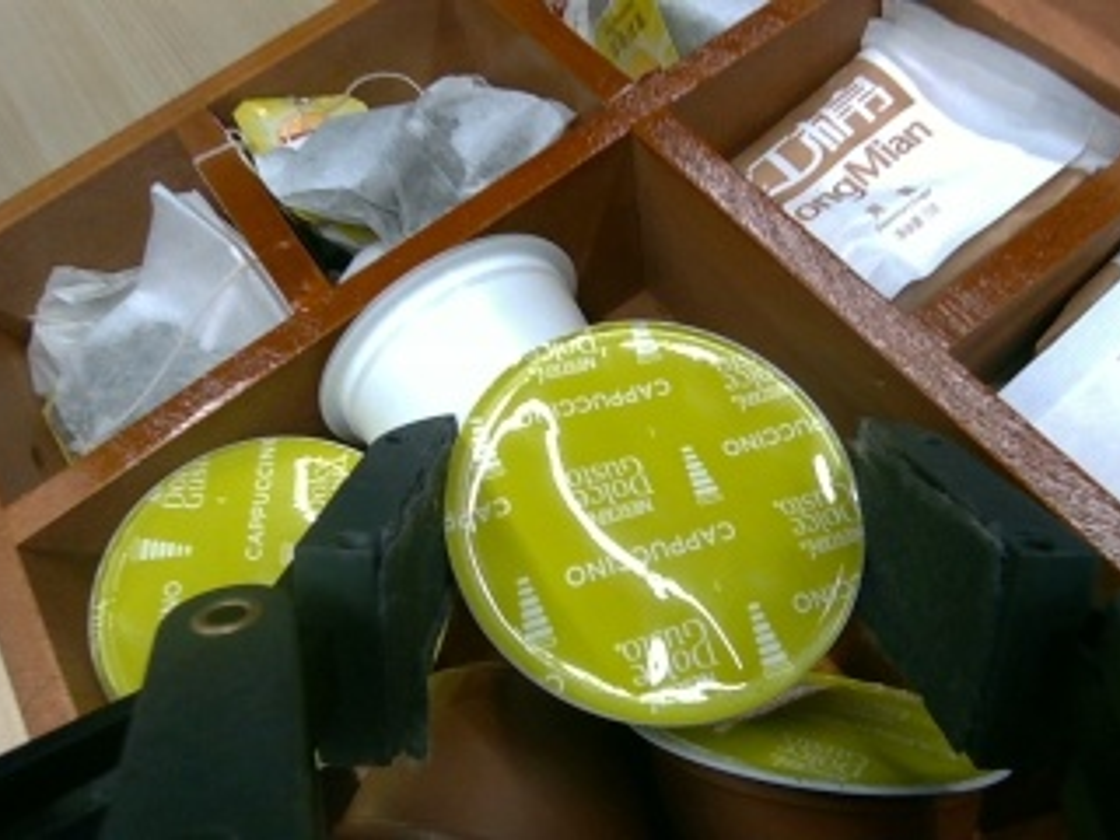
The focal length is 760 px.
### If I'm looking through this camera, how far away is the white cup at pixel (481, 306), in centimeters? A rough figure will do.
12

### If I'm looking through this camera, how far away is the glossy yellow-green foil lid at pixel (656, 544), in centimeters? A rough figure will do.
8

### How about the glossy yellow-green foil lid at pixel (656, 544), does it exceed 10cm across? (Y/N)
N.

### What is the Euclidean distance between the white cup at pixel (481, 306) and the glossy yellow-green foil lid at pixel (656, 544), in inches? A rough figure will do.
2

